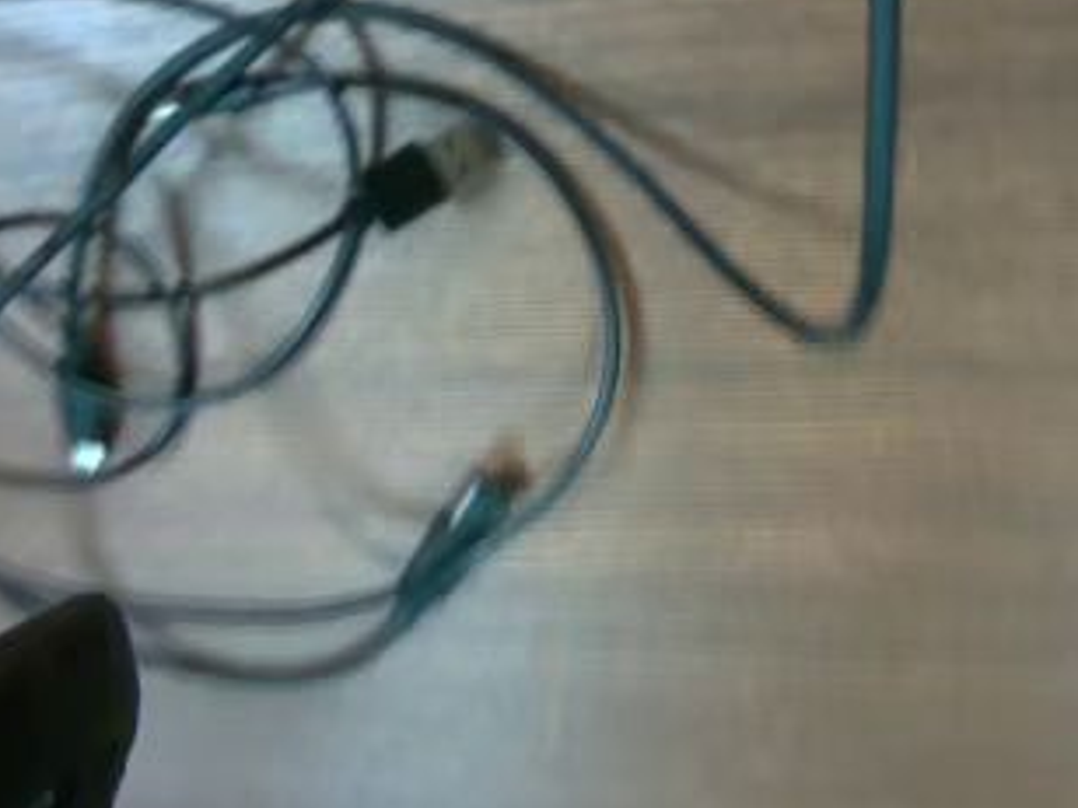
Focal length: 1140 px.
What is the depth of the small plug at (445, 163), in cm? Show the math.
Real size ≈ 3.2 cm
Edges: (373, 202), (497, 137)
Size in the image = √((497 - 373)² + (202 - 137)²) = 140 px
Distance from the camera = focal length × real size / size in the image = 1140 × 3.2 / 140 = 26.1 cm
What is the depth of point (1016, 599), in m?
0.263
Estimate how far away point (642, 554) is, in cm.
27.6
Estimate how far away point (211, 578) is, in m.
0.302
